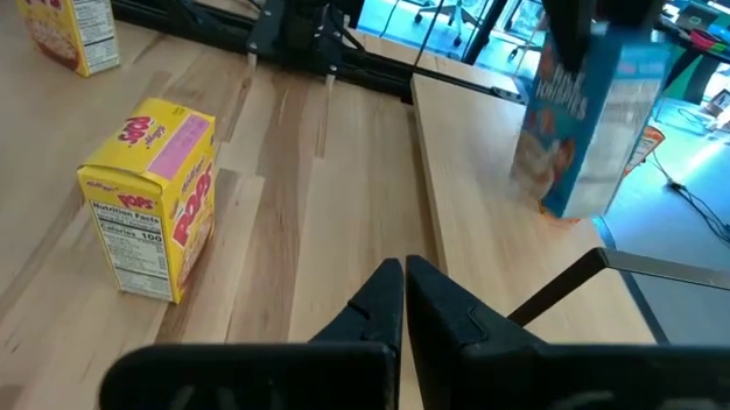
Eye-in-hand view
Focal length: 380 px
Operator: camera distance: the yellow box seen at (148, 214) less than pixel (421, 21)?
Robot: Yes
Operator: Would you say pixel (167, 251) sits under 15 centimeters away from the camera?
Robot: No
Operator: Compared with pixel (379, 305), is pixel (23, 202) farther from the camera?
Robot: Yes
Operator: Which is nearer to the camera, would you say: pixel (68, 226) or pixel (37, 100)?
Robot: Pixel (68, 226)
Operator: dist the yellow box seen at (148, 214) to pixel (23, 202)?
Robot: 16.9 centimeters
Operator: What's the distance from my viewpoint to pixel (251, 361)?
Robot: 3.5 centimeters
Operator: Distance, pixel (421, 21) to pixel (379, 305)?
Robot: 337.3 centimeters
